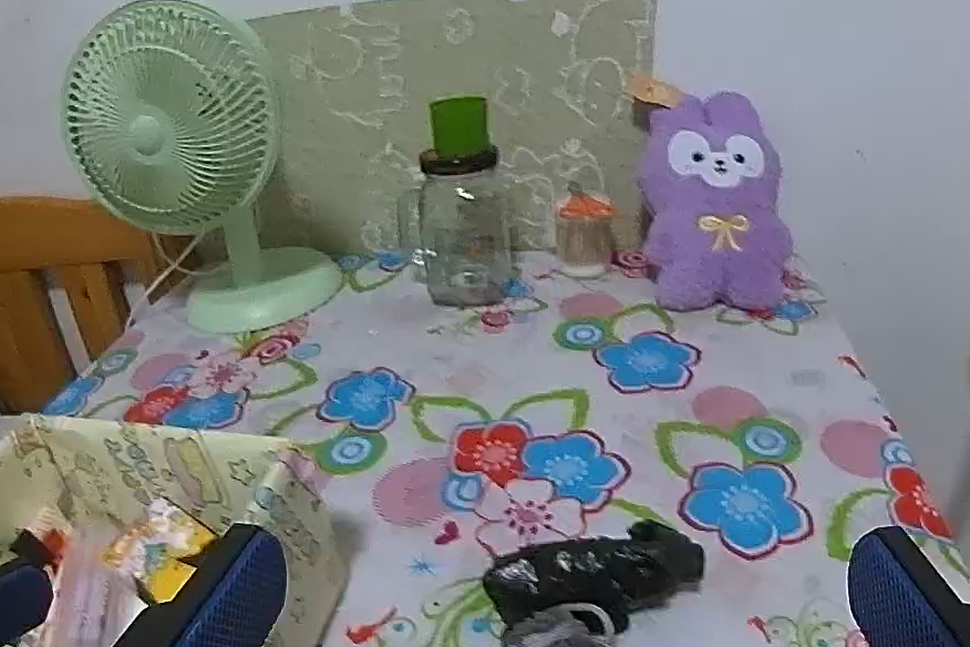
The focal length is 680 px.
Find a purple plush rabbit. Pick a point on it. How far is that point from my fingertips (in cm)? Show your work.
Where the fingertips would meet: pixel (569, 524), depth ≈ 12.9 cm
Purple plush rabbit: pixel (709, 170), depth ≈ 60.8 cm
Forward = object depth - fingertip depth = 60.8 - 12.9 = 47.9 cm
Right of the fingertips ≈ 13.3 cm
Down from the fingertips ≈ -19.0 cm
Distance = sqrt(forward^2 + right^2 + down^2) = sqrt(47.9^2 + 13.3^2 + (-19.0)^2) = 53.2 cm
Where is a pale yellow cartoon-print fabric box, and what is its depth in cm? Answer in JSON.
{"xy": [69, 465], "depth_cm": 32.4}
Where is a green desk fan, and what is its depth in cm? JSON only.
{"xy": [167, 105], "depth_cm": 46.4}
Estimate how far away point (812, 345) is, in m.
0.56
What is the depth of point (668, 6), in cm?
63.0
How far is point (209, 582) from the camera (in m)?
0.09
